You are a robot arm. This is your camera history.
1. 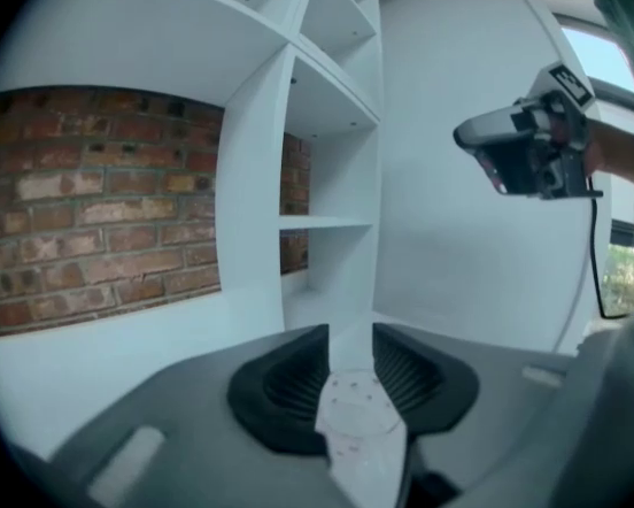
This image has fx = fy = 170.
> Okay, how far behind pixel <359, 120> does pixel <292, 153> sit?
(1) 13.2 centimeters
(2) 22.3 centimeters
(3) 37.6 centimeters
(2)
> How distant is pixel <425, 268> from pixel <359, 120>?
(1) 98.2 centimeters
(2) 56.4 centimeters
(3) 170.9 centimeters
(2)
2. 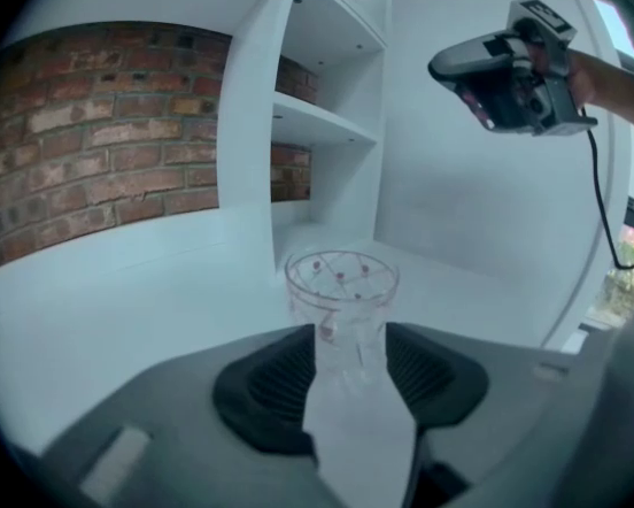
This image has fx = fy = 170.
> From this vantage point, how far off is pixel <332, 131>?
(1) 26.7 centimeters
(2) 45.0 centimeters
(1)
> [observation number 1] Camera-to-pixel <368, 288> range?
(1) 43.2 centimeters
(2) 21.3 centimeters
(1)
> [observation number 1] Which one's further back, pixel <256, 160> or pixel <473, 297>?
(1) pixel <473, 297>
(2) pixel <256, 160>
(1)
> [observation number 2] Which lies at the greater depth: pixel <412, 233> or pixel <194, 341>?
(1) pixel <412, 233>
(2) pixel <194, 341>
(1)
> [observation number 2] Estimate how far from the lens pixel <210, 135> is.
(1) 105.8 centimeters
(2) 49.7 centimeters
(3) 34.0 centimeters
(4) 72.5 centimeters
(3)
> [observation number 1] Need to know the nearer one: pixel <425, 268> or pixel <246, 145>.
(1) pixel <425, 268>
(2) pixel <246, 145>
(2)
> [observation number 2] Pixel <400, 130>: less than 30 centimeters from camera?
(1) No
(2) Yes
(1)
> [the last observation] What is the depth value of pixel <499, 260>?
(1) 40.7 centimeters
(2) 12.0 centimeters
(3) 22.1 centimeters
(1)
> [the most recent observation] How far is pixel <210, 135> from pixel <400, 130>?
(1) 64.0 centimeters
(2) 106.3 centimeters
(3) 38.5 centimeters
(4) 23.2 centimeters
(1)
